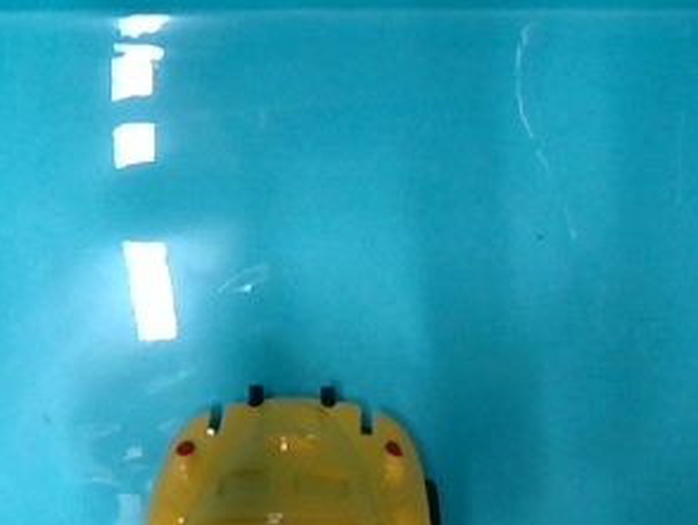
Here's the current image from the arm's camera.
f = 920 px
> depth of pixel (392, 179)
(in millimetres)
About 159 millimetres.
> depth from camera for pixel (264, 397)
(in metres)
About 0.161 metres.
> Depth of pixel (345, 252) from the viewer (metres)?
About 0.160 metres.
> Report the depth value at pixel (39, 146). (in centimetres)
About 15.7 centimetres.
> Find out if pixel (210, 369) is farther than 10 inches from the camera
No.
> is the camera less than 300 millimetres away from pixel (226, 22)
Yes.
